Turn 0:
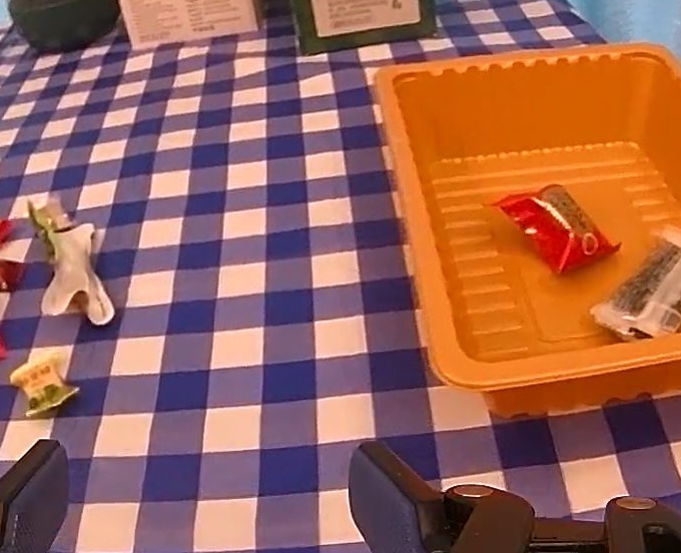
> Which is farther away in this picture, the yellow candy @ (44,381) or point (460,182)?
Checking the yellow candy @ (44,381) against point (460,182), the farther from the camera turns out to be point (460,182).
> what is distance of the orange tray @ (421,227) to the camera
Measured from the camera, the orange tray @ (421,227) is 14.3 inches away.
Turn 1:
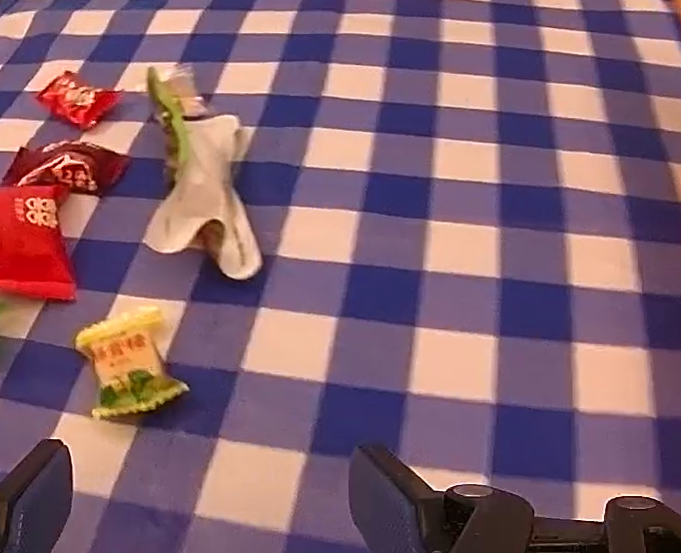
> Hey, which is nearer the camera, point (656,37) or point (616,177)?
In the depth comparison of point (656,37) and point (616,177), the closer one is point (616,177).
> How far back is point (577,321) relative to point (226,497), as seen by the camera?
The offset in depth of point (577,321) relative to point (226,497) is 1.7 inches.
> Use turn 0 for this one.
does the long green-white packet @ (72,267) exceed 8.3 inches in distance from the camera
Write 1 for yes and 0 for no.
1
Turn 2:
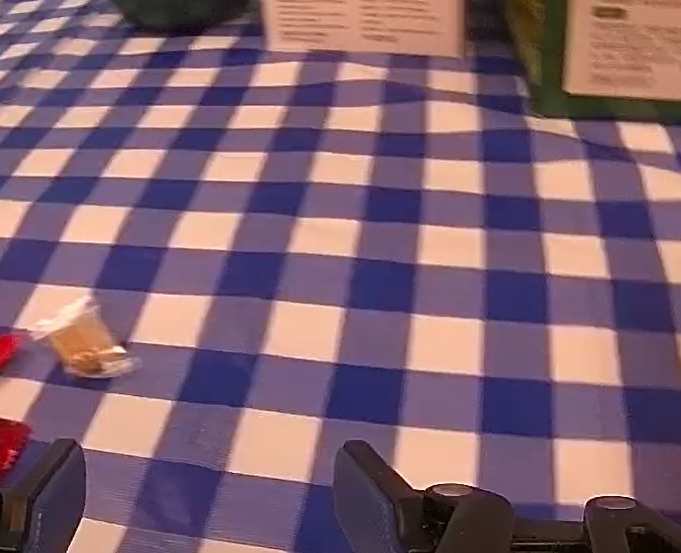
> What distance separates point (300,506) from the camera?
Point (300,506) sits 9.3 inches from the camera.
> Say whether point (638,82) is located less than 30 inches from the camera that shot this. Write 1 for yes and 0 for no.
1
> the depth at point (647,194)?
Point (647,194) sits 13.7 inches from the camera.
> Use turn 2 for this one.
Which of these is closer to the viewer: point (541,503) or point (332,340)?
Looking at point (541,503) and point (332,340), the camera sits closer to point (541,503).
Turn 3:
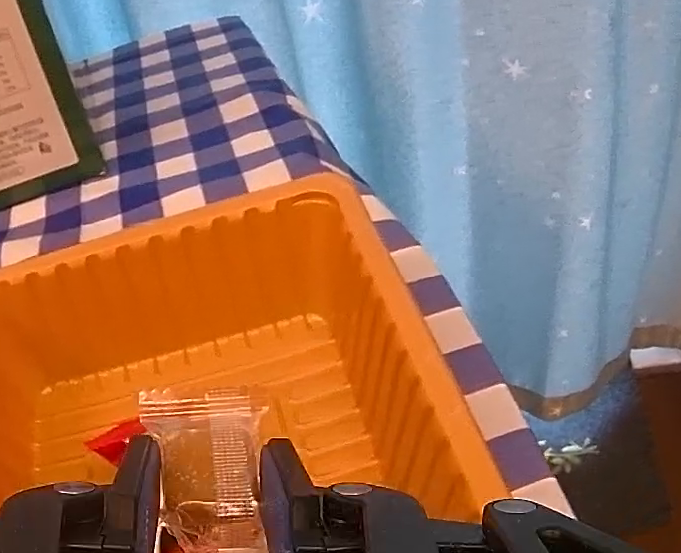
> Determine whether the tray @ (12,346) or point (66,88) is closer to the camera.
Between the tray @ (12,346) and point (66,88), the one closer to the camera is the tray @ (12,346).
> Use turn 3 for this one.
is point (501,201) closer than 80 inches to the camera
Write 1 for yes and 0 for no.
1
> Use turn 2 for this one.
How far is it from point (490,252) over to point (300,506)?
Measured point to point, point (490,252) and point (300,506) are 5.7 inches apart.
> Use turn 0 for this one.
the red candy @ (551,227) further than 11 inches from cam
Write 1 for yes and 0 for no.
1
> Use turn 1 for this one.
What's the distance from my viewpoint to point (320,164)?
From where the picture was taken, point (320,164) is about 12.7 inches away.
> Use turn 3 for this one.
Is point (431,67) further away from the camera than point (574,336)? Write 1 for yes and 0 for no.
0
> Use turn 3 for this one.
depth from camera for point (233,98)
Relative to the camera, point (233,98) sits at a depth of 22.7 inches.
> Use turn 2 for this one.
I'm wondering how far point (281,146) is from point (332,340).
Measured point to point, point (332,340) and point (281,146) are 5.7 inches apart.
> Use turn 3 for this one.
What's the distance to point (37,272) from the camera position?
Looking through the camera, point (37,272) is about 13.6 inches away.
